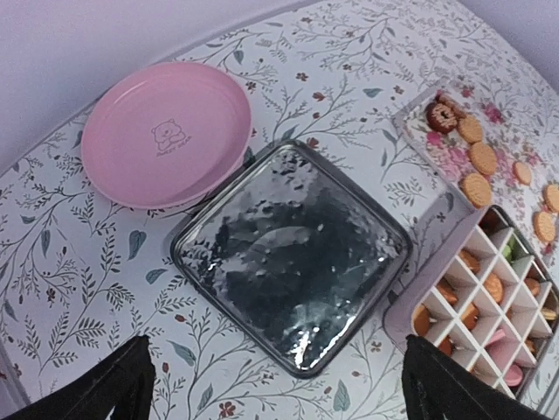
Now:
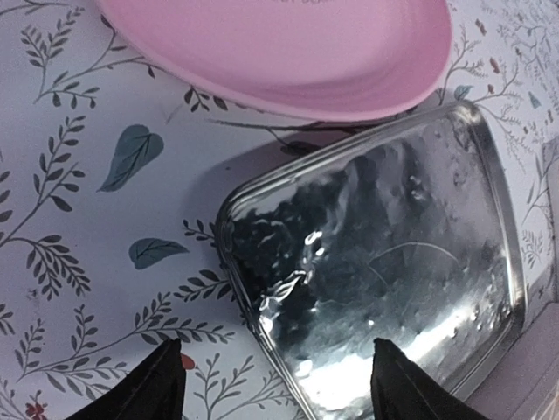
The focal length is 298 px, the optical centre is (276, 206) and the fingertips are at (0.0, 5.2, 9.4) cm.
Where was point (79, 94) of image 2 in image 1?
[107, 228]
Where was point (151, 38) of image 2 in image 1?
[125, 196]
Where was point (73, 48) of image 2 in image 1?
[97, 210]
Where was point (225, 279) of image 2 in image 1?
[184, 277]
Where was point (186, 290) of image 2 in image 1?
[171, 286]
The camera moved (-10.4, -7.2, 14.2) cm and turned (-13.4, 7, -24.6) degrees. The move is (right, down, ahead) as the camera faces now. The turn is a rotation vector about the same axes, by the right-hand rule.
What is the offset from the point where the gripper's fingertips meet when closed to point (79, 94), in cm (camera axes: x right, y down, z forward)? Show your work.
Same point in image 1: (107, 228)
Lens distortion: too large to triangulate
Depth ≈ 10.2 cm
Right of the camera ≈ -8.4 cm
Down from the camera ≈ -4.7 cm
From the fingertips = (right, down, depth) − fingertips = (-8.4, -4.7, 10.2) − (0.0, 5.2, 9.4) = (-8.4, -9.9, 0.8) cm
If I closed now, would that point be between the fingertips? no
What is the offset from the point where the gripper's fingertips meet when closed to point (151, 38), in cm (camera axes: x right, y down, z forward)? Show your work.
Same point in image 1: (125, 196)
Lens distortion: too large to triangulate
Depth ≈ 10.2 cm
Right of the camera ≈ -5.2 cm
Down from the camera ≈ -6.9 cm
From the fingertips = (right, down, depth) − fingertips = (-5.2, -6.9, 10.2) − (0.0, 5.2, 9.4) = (-5.2, -12.1, 0.8) cm
If I closed now, would that point be between the fingertips? no
